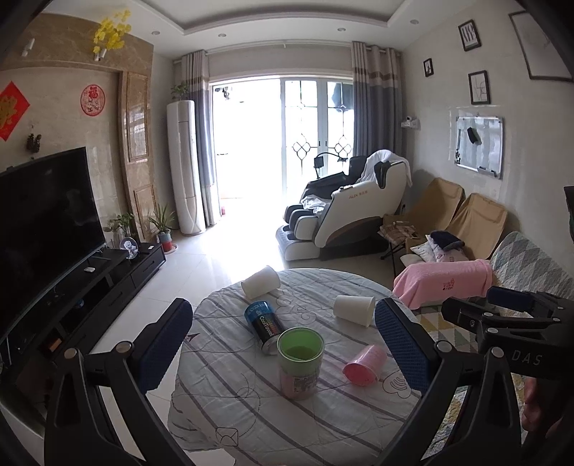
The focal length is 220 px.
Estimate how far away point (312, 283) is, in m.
0.633
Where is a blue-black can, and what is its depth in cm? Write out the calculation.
Location: (260, 316)
Endpoints: (254, 333), (279, 320)
Size in the image = √((279 - 254)² + (333 - 320)²) = 28 px
True size ≈ 5.6 cm
Distance from the camera = focal length × true size / size in the image = 220 × 5.6 / 28 = 44.0 cm
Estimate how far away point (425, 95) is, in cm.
166.8
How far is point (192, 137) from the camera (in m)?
2.369
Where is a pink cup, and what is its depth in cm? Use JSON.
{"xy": [361, 371], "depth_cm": 31.1}
